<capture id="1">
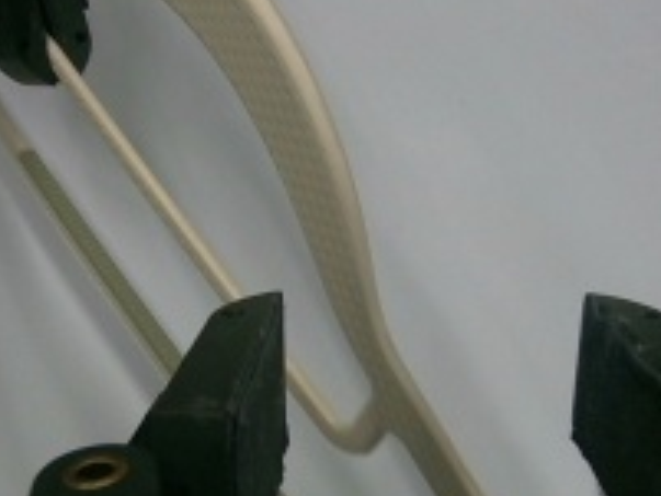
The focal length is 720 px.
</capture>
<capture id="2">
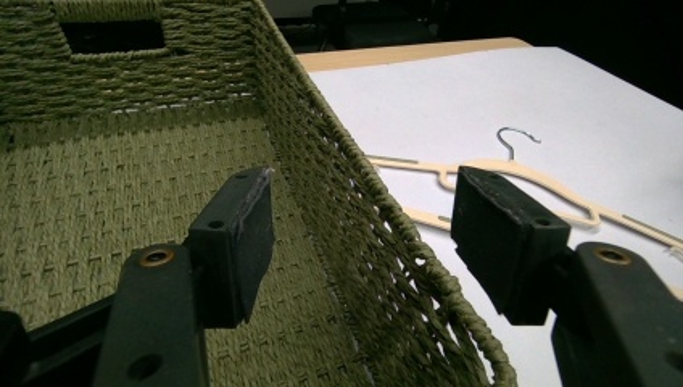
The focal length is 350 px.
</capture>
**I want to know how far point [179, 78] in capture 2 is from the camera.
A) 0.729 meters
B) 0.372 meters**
B

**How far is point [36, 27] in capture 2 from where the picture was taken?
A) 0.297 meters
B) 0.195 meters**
A

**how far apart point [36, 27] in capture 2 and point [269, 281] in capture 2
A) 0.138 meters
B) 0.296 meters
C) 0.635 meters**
B

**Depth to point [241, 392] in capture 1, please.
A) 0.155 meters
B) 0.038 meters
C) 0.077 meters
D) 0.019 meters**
C

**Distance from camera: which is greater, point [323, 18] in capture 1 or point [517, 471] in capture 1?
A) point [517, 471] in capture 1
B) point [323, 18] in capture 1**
B

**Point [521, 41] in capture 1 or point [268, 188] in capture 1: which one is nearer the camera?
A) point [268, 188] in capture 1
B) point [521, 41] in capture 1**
A

